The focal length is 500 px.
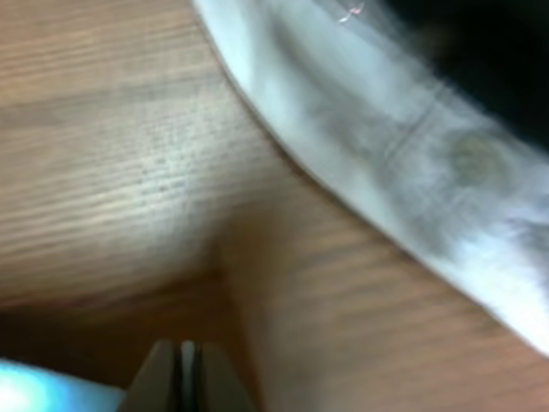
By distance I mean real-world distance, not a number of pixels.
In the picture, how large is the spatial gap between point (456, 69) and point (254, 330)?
0.145 metres

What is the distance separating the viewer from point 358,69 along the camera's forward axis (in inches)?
5.63

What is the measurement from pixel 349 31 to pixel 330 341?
0.145m

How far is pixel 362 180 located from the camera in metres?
0.191

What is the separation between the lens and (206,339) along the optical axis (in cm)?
22.7

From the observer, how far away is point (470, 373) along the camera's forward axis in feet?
0.794

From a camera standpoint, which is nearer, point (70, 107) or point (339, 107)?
point (339, 107)

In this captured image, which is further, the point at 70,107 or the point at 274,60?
the point at 70,107

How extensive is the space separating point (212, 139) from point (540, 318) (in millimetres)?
141

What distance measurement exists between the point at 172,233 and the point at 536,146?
0.145 metres

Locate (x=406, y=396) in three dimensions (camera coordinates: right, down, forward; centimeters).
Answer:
(5.8, 8.6, 23.9)

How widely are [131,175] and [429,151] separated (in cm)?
12.9

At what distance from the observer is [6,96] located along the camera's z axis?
21.0cm

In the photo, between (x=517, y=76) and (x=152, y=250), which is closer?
(x=517, y=76)

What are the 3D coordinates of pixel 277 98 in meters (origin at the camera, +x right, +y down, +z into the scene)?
(0.001, -0.043, 0.196)

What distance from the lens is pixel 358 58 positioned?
0.141m

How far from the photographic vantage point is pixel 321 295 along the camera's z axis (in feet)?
0.761

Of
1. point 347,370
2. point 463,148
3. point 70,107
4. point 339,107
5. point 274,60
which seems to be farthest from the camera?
point 347,370

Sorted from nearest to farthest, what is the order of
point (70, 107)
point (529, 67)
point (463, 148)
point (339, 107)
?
point (529, 67)
point (463, 148)
point (339, 107)
point (70, 107)

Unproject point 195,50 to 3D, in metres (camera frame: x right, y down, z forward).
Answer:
(-0.036, -0.070, 0.219)

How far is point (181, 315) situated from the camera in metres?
0.225

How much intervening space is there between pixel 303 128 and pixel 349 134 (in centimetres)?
2.1

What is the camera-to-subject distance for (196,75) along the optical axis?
21.9 centimetres
